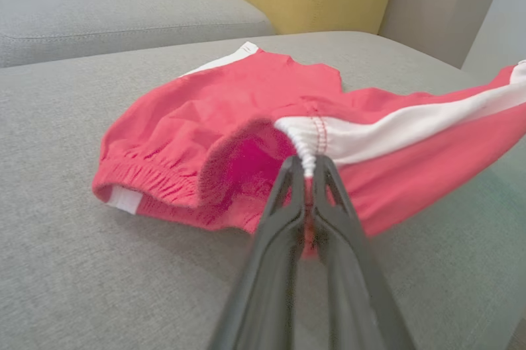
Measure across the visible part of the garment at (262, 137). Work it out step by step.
True size ≈ 25.3 cm
Edges: (109, 130), (506, 150)
Size in the image = √((506 − 109)² + (150 − 130)²) = 398 px
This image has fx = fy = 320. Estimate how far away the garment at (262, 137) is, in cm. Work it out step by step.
Depth = focal length × true size / size in the image = 320 × 25.3 / 398 = 20.3 cm
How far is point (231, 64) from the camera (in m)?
0.383
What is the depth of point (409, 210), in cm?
13.7
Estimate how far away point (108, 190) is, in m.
0.194
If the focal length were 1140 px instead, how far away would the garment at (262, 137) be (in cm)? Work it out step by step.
Depth = focal length × true size / size in the image = 1140 × 25.3 / 398 = 72.5 cm
